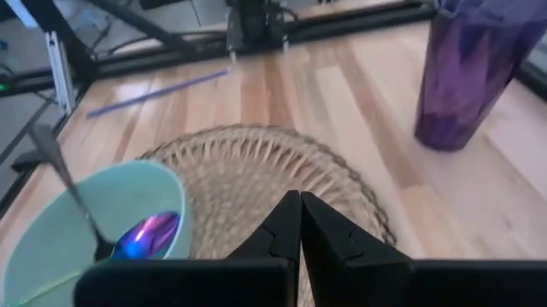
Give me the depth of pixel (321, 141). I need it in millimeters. 359 millimeters
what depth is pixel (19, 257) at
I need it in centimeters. 22.3 centimeters
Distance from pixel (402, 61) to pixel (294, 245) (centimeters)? 47.5 centimeters
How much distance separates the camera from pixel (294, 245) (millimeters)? 63 millimeters
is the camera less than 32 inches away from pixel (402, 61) yep
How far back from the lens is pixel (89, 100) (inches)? 20.7 inches
